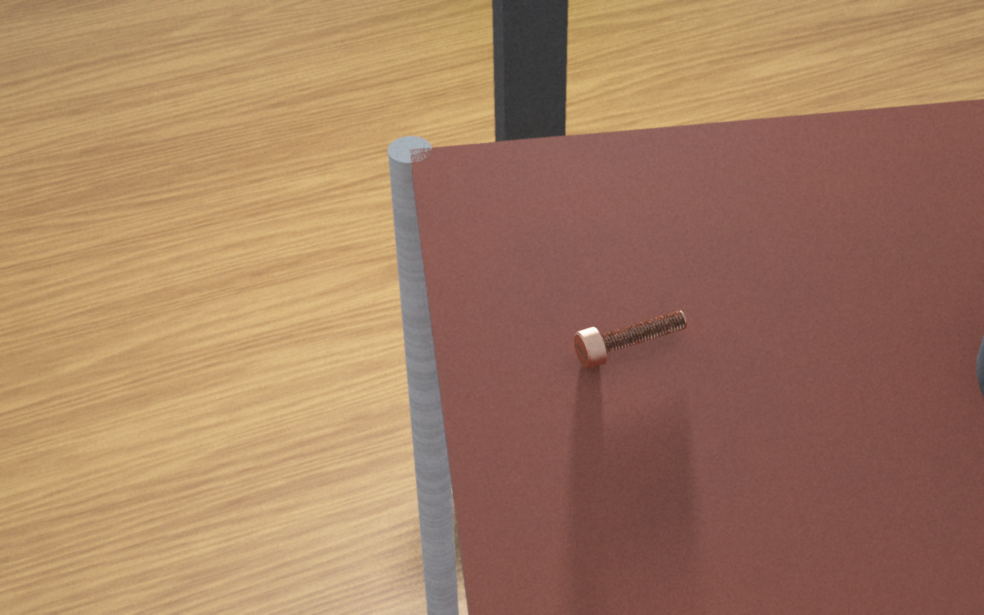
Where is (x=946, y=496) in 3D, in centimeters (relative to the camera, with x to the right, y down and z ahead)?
(10.1, 4.2, 32.4)

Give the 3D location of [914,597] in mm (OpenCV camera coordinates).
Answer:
(89, 61, 305)

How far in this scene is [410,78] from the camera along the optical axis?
9.372 feet

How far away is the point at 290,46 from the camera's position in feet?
9.67

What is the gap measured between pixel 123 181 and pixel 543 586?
96.29 inches

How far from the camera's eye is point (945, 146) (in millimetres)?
416

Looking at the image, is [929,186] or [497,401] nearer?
[497,401]

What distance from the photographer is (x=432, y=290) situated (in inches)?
14.79

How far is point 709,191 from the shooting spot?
40.3 cm

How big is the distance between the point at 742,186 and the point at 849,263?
1.59 inches

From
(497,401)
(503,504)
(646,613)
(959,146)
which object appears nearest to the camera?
(646,613)

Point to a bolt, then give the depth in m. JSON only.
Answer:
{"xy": [623, 337], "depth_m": 0.353}

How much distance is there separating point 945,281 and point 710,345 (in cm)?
6.7

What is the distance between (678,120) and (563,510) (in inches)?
97.42

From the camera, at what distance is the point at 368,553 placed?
2.03 metres

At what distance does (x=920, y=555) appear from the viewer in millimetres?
313

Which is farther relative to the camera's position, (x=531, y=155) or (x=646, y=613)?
(x=531, y=155)

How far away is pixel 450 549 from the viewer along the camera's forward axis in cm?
54.4
